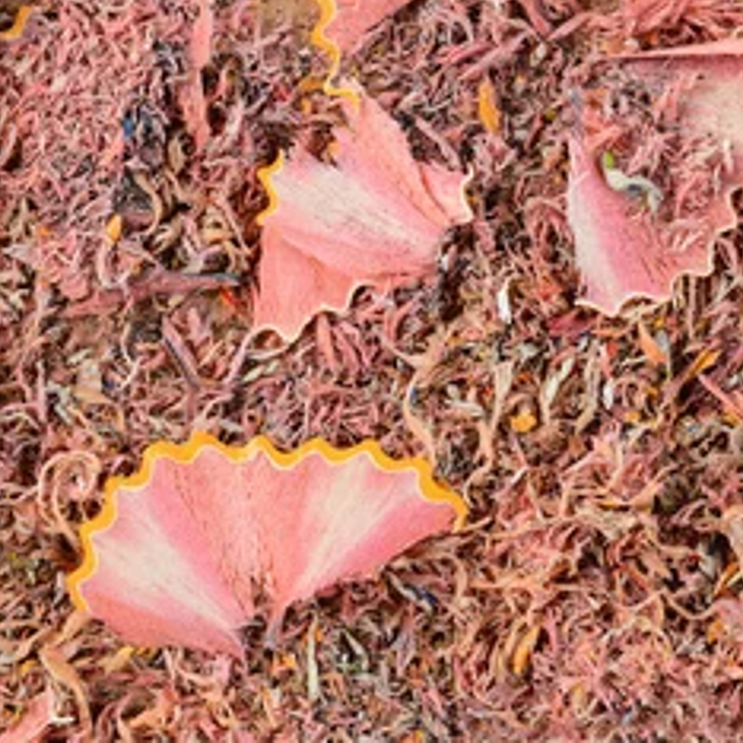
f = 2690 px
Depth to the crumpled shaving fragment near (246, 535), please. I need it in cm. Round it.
around 19 cm
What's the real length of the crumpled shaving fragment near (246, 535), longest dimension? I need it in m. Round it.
around 0.03 m
